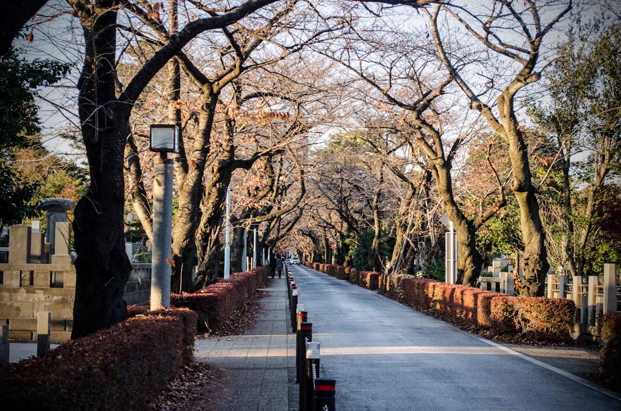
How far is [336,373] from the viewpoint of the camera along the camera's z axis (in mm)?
9961

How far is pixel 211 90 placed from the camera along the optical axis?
13047mm

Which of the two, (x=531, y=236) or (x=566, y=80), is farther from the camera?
(x=566, y=80)

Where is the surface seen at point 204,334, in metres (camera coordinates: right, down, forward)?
(-2.45, 3.00, 14.36)

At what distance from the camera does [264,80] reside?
56.1 feet

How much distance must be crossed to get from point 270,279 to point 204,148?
137ft

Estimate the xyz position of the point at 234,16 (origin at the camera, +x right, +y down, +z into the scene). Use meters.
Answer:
(-1.02, -2.54, 8.34)

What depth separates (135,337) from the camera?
629 cm

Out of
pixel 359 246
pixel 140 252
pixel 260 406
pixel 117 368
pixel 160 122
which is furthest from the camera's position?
pixel 359 246

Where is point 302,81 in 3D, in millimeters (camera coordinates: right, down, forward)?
(-218, -3467, 17359)

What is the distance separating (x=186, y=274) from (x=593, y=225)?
15498 mm

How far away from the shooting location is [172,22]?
40.1ft

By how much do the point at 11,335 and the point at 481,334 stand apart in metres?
10.9

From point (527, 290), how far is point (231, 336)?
23.9 ft

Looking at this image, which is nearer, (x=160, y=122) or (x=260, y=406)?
(x=260, y=406)

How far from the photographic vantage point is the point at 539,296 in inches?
598

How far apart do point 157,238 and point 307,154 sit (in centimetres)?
2087

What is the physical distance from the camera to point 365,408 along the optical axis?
7.73 meters

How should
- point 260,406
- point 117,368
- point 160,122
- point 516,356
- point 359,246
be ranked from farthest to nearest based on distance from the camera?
point 359,246 → point 160,122 → point 516,356 → point 260,406 → point 117,368

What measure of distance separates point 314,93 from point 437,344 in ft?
24.4

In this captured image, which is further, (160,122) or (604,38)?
(604,38)

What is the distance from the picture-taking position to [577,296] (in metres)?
14.7

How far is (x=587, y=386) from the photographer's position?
30.2 ft
